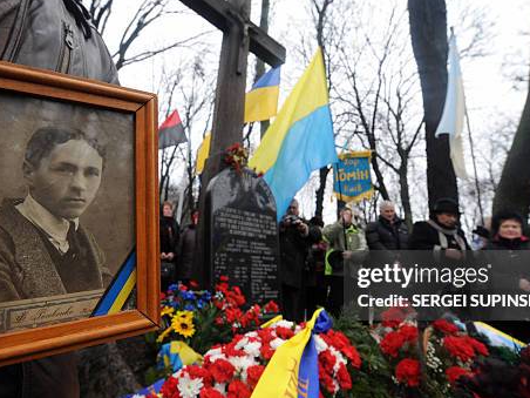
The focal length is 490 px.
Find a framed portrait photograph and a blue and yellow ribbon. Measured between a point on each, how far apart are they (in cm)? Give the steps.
Framed portrait photograph: pixel (46, 214), depth ≈ 63.3 cm
Blue and yellow ribbon: pixel (119, 288), depth ≈ 68.5 cm
Gap in the image plane ≈ 13.0 cm
Depth gap = 68.5 - 63.3 = 5.2 cm
Total distance = √(gap in the image plane² + depth gap²) = √(13.0² + 5.2²) = 14.0 cm
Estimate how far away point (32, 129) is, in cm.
62.5
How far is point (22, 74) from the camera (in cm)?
61.7
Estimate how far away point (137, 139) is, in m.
0.720
